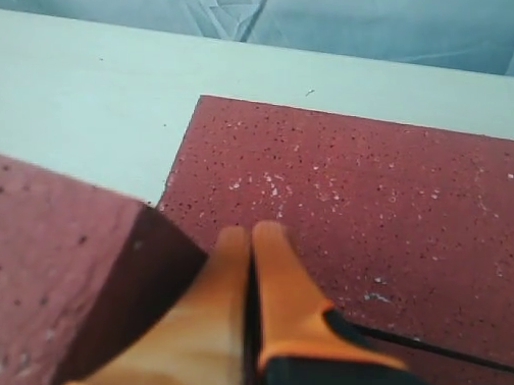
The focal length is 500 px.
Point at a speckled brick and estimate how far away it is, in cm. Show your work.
Position in the image: (443, 236)
Edges: (367, 323), (397, 124)
Apparent size = sqrt((397 - 367)^2 + (323 - 124)^2) = 201 px
Physical size ≈ 11.3 cm
Distance from the camera = focal length * physical size / apparent size = 500 * 11.3 / 201 = 28.1 cm
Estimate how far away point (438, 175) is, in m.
0.277
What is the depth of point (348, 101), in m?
0.370
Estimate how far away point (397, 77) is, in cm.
37.4
